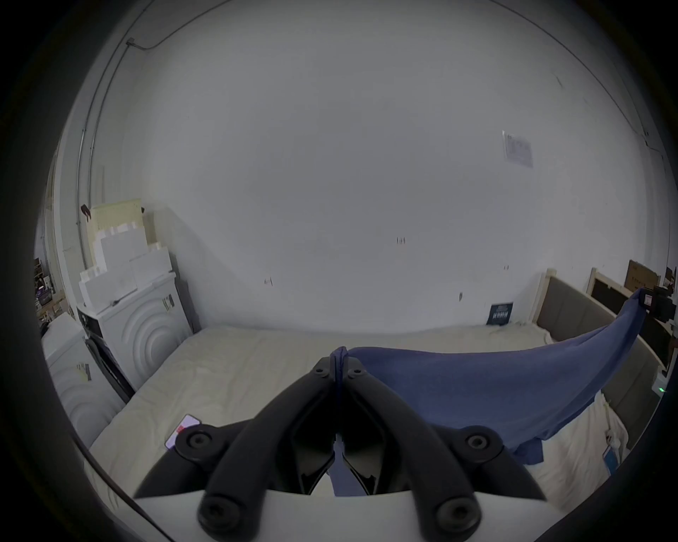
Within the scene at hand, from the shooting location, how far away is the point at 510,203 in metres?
0.719

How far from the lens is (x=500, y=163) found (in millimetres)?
664

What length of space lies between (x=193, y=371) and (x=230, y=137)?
1.113 meters

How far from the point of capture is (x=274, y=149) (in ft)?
2.501

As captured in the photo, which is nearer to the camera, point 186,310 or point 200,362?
point 200,362

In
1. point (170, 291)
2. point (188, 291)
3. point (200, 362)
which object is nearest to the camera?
point (200, 362)

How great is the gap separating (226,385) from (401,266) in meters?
0.900

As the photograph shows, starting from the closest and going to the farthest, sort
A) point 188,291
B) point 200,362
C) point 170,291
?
point 200,362 < point 170,291 < point 188,291

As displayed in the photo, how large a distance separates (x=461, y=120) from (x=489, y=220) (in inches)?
19.49

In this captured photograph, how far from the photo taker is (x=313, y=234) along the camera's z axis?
87.9 cm

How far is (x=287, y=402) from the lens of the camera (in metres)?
0.065

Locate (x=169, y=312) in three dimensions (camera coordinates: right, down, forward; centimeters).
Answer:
(-96.9, 23.1, 85.4)

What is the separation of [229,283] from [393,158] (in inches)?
40.91

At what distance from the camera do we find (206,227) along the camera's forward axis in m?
0.921

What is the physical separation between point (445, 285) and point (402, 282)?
0.225 meters

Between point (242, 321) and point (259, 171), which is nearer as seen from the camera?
point (259, 171)

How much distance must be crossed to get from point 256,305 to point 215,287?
28.4cm

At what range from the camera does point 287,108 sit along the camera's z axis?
691 mm

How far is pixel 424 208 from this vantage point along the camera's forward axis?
79.1cm

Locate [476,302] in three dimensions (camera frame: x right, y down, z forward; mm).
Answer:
(733, 164, 902)

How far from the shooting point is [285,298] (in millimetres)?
1001

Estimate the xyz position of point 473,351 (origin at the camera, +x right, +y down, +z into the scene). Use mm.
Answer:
(606, 363, 730)
